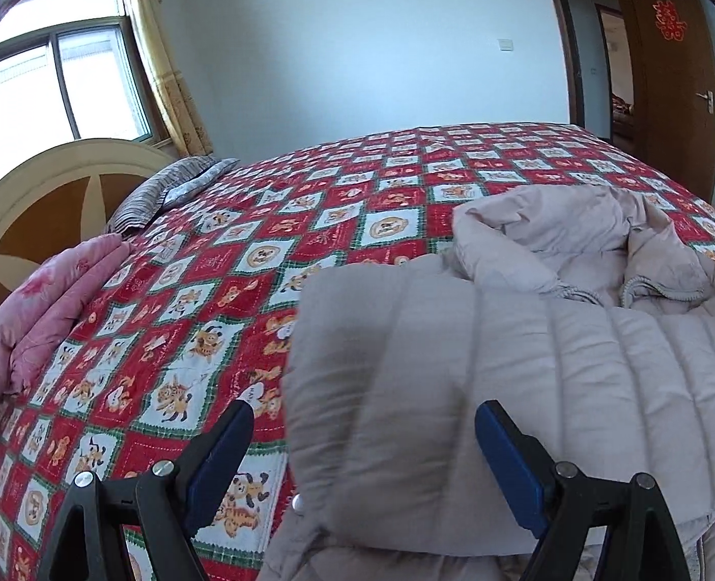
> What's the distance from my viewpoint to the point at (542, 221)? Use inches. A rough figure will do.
10 inches
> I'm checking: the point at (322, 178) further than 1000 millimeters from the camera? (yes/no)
No
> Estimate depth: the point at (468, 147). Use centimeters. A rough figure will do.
75 centimeters
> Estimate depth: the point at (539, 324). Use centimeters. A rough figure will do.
15 centimeters
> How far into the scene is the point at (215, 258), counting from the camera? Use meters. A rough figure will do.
0.48 meters
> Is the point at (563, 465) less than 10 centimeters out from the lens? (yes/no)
Yes
